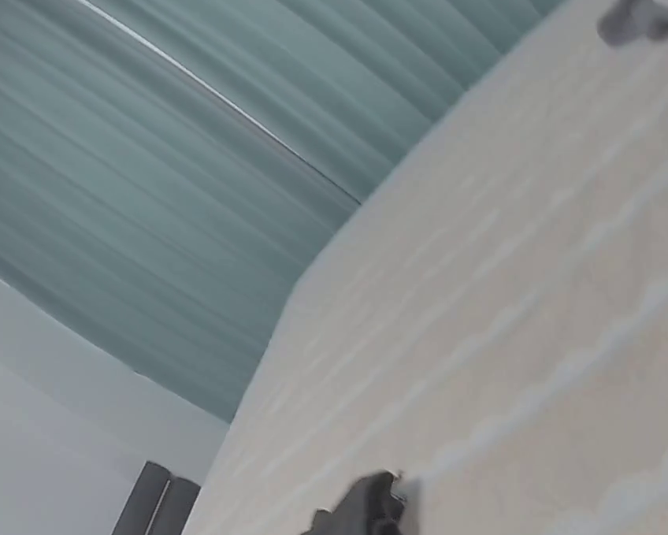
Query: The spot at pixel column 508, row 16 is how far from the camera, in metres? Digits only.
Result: 1.309
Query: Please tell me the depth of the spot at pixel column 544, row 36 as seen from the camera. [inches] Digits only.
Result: 32.7
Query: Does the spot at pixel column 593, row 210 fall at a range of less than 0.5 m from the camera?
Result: yes
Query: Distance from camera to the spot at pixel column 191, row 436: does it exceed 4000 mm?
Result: no
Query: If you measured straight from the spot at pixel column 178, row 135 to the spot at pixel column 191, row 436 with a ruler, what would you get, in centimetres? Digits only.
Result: 160.9
